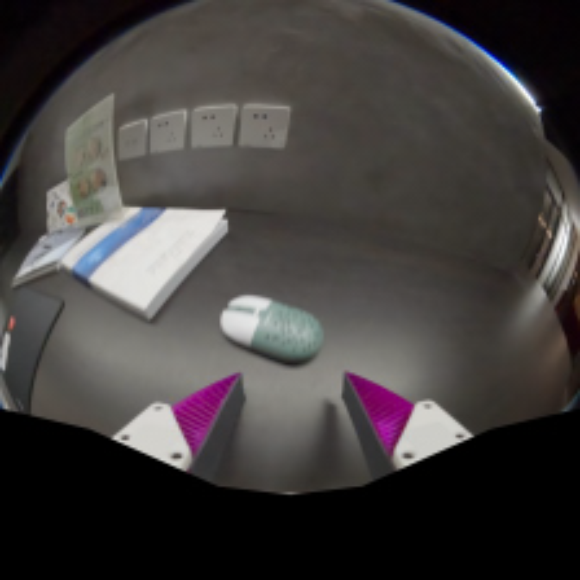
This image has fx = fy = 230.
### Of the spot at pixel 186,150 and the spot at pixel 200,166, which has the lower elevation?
The spot at pixel 200,166

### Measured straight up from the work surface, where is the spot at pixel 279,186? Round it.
7 cm

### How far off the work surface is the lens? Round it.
21 cm

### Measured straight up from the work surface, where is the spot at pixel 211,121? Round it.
20 cm

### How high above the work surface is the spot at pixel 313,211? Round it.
2 cm

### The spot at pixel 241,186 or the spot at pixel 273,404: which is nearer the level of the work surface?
The spot at pixel 273,404

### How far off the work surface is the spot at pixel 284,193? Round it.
5 cm

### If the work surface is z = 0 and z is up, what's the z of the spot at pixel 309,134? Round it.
18 cm

